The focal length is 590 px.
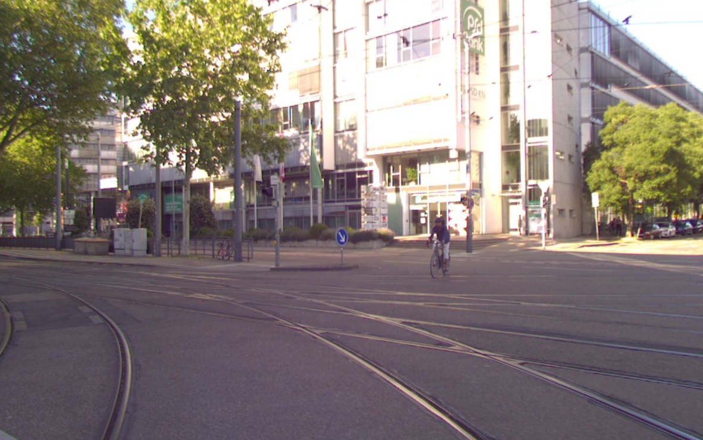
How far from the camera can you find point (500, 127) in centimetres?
4918

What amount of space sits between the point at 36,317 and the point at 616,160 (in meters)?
45.7

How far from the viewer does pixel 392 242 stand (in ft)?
133

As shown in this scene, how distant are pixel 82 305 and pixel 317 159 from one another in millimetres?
40642

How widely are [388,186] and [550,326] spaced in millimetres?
41709

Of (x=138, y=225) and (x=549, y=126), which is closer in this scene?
(x=549, y=126)

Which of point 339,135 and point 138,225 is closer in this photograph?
point 339,135

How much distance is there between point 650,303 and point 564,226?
34698mm

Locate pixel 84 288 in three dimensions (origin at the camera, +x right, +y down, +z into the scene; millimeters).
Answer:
(-8469, 2106, 18585)

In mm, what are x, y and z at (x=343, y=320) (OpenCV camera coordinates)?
(-159, 1770, 10746)

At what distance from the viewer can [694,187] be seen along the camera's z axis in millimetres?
54066

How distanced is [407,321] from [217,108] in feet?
55.9

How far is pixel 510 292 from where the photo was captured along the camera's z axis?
1580cm

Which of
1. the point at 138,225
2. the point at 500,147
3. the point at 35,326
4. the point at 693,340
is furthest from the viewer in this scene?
the point at 138,225

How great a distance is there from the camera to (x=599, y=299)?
13654 mm

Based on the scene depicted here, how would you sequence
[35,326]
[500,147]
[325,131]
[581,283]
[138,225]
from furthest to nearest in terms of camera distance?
[138,225] > [325,131] > [500,147] > [581,283] > [35,326]

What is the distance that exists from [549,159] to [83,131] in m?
37.3

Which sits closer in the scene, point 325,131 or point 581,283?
point 581,283

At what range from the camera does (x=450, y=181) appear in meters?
47.3

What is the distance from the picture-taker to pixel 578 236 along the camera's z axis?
166ft

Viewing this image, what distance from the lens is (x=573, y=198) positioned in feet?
159

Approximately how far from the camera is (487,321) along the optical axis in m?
10.6

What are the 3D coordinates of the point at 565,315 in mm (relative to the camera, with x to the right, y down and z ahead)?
(3951, 1726, 11048)
